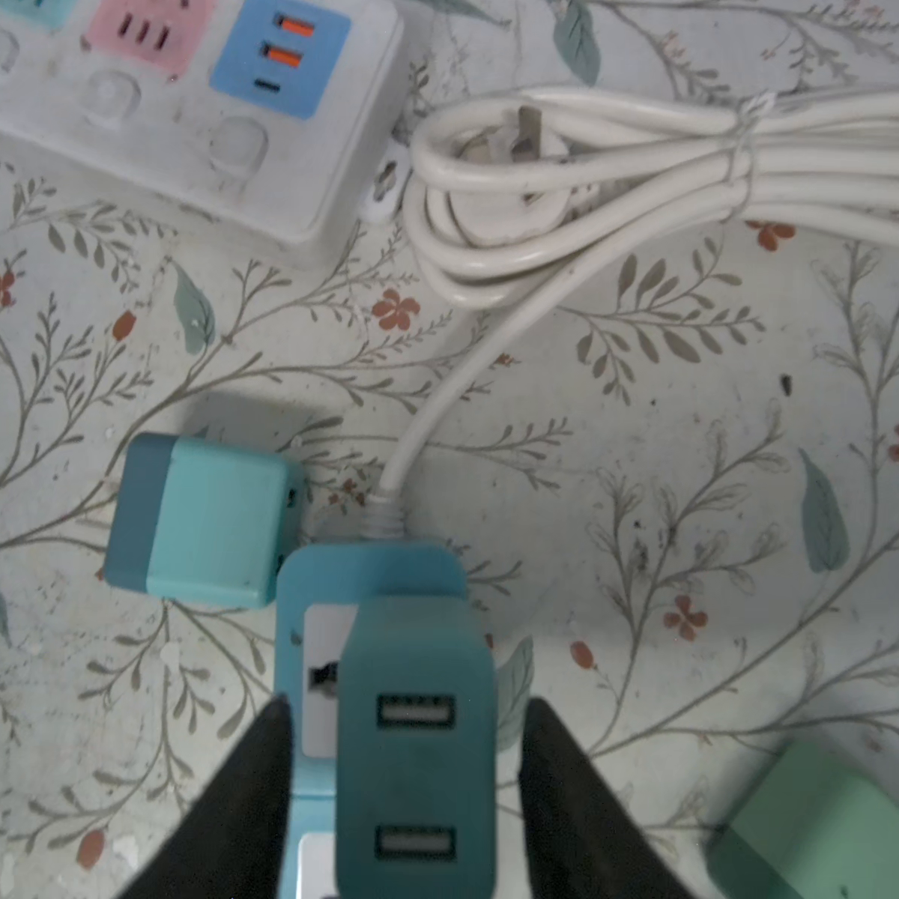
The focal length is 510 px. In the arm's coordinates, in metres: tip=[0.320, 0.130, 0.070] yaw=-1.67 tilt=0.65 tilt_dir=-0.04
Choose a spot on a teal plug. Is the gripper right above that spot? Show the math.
Teal plug: pixel (415, 847)
Where the gripper would land: (400, 725)
Gap right in the image ~ 0.003 m
Gap up in the image ~ -0.012 m
Image right, in the arm's axes = (cos(yaw), sin(yaw)) = (cos(-1.67), sin(-1.67)) = (-0.099, -0.995)
Image up, in the arm's axes = (-sin(yaw), cos(yaw)) = (0.995, -0.099)
Move = gap right * image right + gap up * image up = 0.003 * (-0.099, -0.995) + (-0.012) * (0.995, -0.099) = (-0.012, -0.002) m
New position = tip + move = (0.320, 0.130) + (-0.012, -0.002) = (0.308, 0.128) m
Distance to move = sqrt((-0.012)**2 + (-0.002)**2) = 0.012 m
Lined up (within 0.02 m)? 0.012 < 0.02, so yes
